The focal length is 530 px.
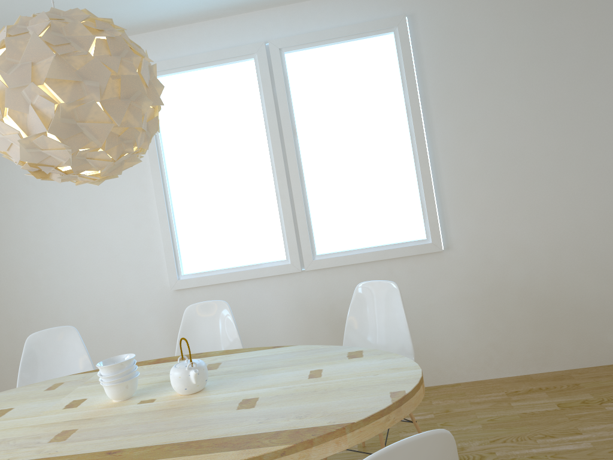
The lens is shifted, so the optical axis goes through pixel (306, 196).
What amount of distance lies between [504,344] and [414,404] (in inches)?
79.8

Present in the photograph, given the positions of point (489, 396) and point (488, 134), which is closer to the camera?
point (489, 396)

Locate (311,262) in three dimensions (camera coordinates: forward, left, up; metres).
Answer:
(3.58, -0.03, -0.44)

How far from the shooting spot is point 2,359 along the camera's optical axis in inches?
152

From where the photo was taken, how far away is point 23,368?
9.39ft

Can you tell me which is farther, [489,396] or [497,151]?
[497,151]

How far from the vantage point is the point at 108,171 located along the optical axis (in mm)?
1953

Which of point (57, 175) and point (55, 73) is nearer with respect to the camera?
point (55, 73)

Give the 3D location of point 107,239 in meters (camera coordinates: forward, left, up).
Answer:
(3.77, 1.42, -0.31)

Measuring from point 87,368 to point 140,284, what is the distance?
2.85 feet

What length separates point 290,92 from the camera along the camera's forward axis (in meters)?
3.59

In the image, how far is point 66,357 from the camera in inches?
116

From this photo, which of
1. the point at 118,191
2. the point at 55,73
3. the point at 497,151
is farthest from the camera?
the point at 118,191

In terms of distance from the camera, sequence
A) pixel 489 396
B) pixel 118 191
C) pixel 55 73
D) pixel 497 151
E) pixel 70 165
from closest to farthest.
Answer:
pixel 55 73, pixel 70 165, pixel 489 396, pixel 497 151, pixel 118 191

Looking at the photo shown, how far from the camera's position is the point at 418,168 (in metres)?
3.52

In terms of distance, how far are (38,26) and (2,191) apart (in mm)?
2541

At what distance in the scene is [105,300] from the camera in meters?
3.78

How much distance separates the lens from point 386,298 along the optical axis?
9.15ft

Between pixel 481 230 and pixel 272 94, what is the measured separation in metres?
1.67

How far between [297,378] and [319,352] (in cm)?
30

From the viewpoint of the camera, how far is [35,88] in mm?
1654

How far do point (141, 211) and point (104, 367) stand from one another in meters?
1.81

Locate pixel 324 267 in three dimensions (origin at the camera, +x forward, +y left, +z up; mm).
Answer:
(3575, -119, -478)
